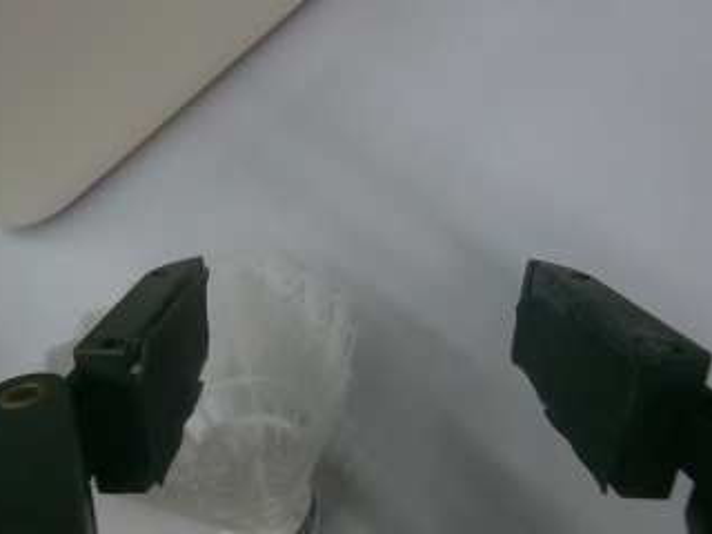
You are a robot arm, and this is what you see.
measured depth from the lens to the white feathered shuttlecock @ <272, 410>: 13.1 cm
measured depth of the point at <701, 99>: 18.8 cm
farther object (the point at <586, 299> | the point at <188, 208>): the point at <188, 208>
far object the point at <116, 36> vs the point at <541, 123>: the point at <541, 123>
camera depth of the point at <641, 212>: 17.2 cm
